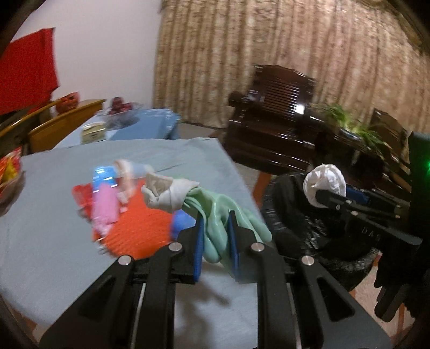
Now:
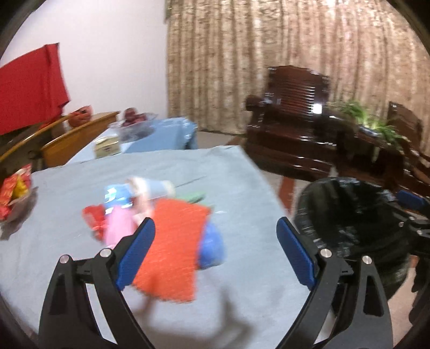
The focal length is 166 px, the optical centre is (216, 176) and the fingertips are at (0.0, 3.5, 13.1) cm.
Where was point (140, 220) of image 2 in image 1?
[123, 198]
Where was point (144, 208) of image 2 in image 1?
[127, 186]
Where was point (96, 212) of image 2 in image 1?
[84, 190]
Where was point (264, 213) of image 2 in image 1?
[232, 197]
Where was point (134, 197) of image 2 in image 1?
[119, 177]
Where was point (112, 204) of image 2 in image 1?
[100, 183]
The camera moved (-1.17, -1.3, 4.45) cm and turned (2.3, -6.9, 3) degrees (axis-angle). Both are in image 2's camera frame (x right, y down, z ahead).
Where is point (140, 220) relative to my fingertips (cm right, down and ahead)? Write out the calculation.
Match in image 1: (123, 198)
Lens distortion: too large to triangulate
Depth ≈ 23.1 cm
Right of the camera ≈ -11.7 cm
Down from the camera ≈ 6.9 cm
Offset = (right, down, depth) - fingertips = (-11.7, 6.9, 23.1) - (0.0, 3.5, 13.1) = (-11.7, 3.4, 10.0) cm
Between the fingers? no
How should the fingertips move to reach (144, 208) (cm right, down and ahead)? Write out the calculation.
Match in image 1: (127, 186)
Lens distortion: too large to triangulate
Depth ≈ 22.9 cm
Right of the camera ≈ -10.9 cm
Down from the camera ≈ 4.8 cm
Offset = (right, down, depth) - fingertips = (-10.9, 4.8, 22.9) - (0.0, 3.5, 13.1) = (-10.9, 1.3, 9.8) cm
Between the fingers? no
